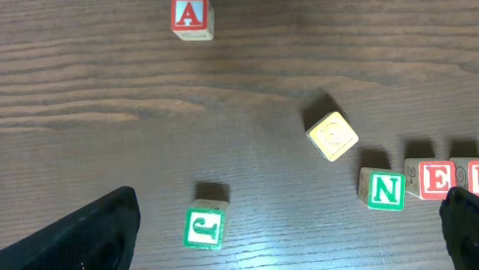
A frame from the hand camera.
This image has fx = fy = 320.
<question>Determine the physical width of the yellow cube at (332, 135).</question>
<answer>About 1.3 inches.</answer>
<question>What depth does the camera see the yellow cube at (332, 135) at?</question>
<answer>Approximately 10.2 inches.</answer>
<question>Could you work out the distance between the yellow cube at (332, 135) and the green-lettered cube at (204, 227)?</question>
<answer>Looks like 4.8 inches.</answer>
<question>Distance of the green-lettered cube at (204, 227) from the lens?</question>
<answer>Roughly 9.7 inches from the viewpoint.</answer>
